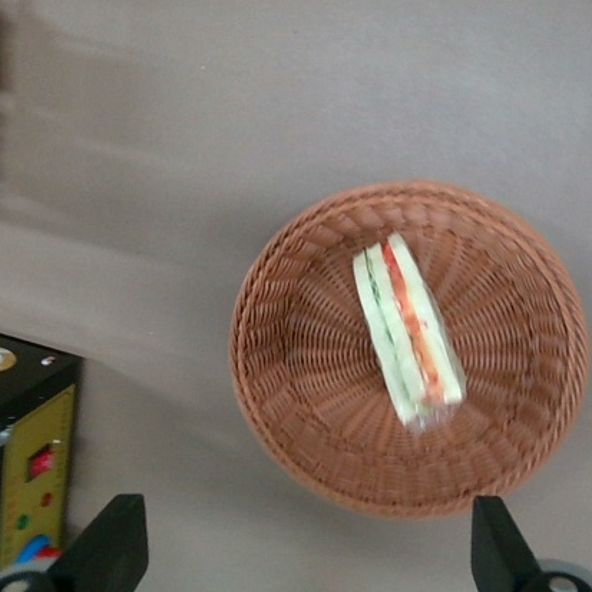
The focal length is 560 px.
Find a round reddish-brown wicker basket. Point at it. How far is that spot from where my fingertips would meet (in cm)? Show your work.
Where the fingertips would meet: at (313, 503), depth ~ 16.3 cm
Round reddish-brown wicker basket: at (301, 403), depth ~ 52.3 cm
Ahead = object depth - fingertip depth = 52.3 - 16.3 = 36.0 cm
Right of the fingertips ~ -3.8 cm
Down from the fingertips ~ 2.1 cm
Total distance = sqrt(ahead**2 + right**2 + down**2) = sqrt(36.0**2 + (-3.8)**2 + 2.1**2) = 36.3 cm
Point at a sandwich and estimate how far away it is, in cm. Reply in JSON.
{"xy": [410, 333], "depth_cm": 40.7}
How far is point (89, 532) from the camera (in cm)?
12.5
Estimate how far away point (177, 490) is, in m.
0.58
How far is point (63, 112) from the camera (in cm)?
48.0
